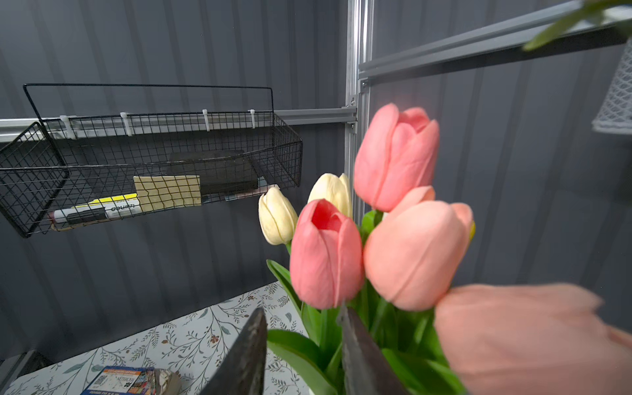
Aligning the claw with the blue packet at <120, 379> in the gripper's frame takes 11.0 in left and 11.5 in down.
The side offset from the fingertips to the marker at <102, 208> works out to 10.7 in left.
Along the gripper's pointing direction, the blue packet at <120, 379> lies ahead of the fingertips by 4.5 in.
